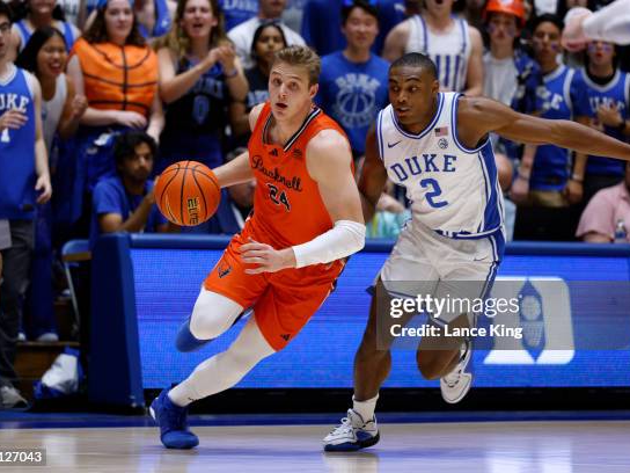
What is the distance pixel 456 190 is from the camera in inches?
449

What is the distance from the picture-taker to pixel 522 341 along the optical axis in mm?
15193

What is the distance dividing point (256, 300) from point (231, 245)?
0.38 meters

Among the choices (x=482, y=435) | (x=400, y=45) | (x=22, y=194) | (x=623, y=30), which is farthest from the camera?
(x=400, y=45)

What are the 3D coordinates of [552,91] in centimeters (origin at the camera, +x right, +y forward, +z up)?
(201, 1836, 123)

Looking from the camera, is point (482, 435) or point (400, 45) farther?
point (400, 45)

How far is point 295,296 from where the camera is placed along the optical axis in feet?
35.9

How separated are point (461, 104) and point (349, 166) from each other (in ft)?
2.99

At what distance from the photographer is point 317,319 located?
1478 cm

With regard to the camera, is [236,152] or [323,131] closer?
[323,131]

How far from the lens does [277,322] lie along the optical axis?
1095cm

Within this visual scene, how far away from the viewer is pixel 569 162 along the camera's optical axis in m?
18.7

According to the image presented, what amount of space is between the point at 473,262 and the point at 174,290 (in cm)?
331

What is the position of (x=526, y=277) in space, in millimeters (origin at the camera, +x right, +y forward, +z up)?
(1474, 15179, -287)

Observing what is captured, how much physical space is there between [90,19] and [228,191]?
168 cm

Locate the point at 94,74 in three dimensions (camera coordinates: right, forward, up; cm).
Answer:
(-165, 1624, 121)

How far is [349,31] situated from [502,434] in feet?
17.2

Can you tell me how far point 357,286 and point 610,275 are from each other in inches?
76.5

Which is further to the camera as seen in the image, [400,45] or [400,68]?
[400,45]

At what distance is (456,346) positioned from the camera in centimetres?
1186

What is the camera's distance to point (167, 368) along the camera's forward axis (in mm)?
14180

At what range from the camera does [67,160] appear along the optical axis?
16472 millimetres

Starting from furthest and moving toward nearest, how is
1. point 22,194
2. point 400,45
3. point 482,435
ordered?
point 400,45 > point 22,194 > point 482,435
